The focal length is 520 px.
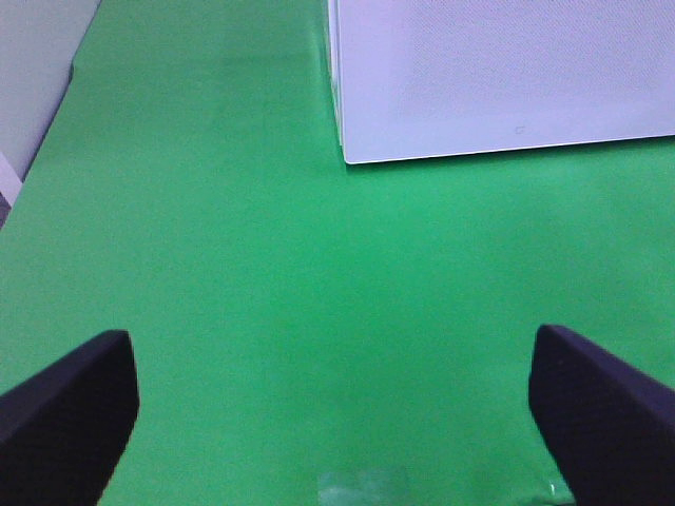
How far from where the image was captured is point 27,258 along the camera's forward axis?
0.500 meters

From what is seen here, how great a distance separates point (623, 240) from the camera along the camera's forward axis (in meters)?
0.481

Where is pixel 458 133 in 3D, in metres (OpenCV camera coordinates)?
(0.126, -0.099, 0.536)

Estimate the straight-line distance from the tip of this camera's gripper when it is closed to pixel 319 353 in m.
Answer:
0.303

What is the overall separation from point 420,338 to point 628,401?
0.340 metres

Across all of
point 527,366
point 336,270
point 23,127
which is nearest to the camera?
point 527,366

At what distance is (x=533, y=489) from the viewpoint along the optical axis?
0.341 m

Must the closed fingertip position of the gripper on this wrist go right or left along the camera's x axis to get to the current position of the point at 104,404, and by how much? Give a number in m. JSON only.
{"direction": "left", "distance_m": 0.046}

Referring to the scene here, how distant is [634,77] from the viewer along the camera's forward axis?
1.669ft

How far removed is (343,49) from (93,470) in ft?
1.353

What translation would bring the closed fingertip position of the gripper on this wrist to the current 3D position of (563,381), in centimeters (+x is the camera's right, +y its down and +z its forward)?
(4.6, -0.1, -1.4)

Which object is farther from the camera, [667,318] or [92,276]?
[92,276]

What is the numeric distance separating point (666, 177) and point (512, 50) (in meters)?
0.215

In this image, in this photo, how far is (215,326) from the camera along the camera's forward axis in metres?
0.438

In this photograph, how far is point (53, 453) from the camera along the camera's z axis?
0.287 feet

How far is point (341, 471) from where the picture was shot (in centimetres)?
35.4

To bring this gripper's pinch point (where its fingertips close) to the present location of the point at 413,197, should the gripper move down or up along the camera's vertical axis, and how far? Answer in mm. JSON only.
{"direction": "up", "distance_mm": 65}

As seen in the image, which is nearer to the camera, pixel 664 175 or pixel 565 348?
pixel 565 348

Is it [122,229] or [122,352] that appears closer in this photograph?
[122,352]

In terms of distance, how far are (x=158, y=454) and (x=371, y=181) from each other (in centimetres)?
32.1

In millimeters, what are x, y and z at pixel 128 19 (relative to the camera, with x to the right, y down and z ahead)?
(-327, -332, 829)

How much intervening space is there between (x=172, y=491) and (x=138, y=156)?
37.6cm

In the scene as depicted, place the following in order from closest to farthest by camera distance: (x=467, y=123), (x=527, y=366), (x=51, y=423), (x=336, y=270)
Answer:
(x=51, y=423), (x=527, y=366), (x=336, y=270), (x=467, y=123)

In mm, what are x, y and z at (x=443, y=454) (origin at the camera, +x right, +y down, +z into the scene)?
(74, 154, 359)

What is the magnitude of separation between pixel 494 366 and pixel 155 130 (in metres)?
0.465

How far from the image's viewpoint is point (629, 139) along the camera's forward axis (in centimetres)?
57.4

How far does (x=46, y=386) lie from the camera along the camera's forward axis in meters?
0.091
